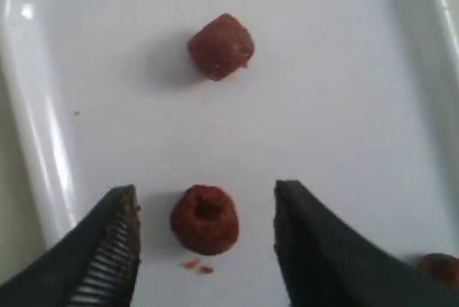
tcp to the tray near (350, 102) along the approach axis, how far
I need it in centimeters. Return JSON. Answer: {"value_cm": 8.2}
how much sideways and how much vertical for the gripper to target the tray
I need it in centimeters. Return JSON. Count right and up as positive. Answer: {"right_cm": 6.9, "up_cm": 0.3}
